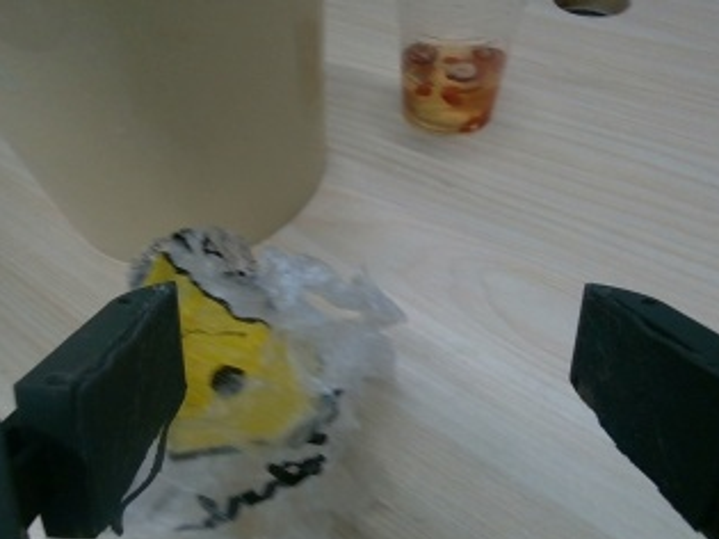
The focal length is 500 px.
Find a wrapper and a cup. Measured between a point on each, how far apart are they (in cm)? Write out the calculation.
Wrapper: at (238, 487), depth ≈ 11.7 cm
Cup: at (455, 30), depth ≈ 21.3 cm
Gap in the image plane ≈ 17.3 cm
Depth gap = 21.3 - 11.7 = 9.6 cm
Distance = sqrt(gap in the image plane^2 + depth gap^2) = sqrt(17.3^2 + 9.6^2) = 19.8 cm
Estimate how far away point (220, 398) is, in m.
0.11
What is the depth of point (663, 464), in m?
0.07
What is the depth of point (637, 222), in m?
0.22
